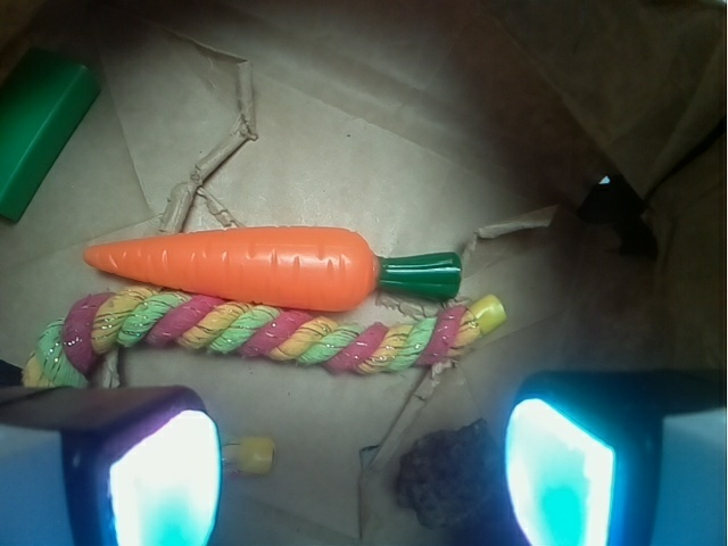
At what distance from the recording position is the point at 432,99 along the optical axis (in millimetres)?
155

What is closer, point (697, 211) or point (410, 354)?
point (697, 211)

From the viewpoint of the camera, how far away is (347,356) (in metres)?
0.128

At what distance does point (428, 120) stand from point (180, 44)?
0.107 meters

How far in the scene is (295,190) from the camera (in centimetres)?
14.7

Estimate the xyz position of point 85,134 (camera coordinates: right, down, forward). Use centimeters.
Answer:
(-10.0, -5.5, 13.6)

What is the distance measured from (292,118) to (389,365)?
0.104 m

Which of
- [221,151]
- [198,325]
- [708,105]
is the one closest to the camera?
[708,105]

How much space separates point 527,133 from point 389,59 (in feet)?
0.214

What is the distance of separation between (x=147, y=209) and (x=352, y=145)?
8.3 centimetres

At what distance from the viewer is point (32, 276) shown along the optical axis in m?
0.125

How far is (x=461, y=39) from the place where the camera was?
5.43 inches

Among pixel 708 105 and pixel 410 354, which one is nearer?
pixel 708 105

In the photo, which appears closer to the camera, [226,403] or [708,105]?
[708,105]

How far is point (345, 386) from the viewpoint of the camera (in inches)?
5.47

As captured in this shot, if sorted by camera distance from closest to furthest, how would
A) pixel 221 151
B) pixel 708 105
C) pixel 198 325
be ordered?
1. pixel 708 105
2. pixel 198 325
3. pixel 221 151

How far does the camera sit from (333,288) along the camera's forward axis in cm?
12.2

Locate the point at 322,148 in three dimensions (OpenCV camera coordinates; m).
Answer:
(-0.009, -0.053, 0.151)

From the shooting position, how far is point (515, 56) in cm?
12.9

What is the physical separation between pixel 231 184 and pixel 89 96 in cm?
6.5

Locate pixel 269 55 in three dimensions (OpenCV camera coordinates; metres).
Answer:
(-0.032, -0.092, 0.151)

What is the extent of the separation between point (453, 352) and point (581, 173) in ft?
0.314

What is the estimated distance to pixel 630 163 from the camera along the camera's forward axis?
0.341 ft
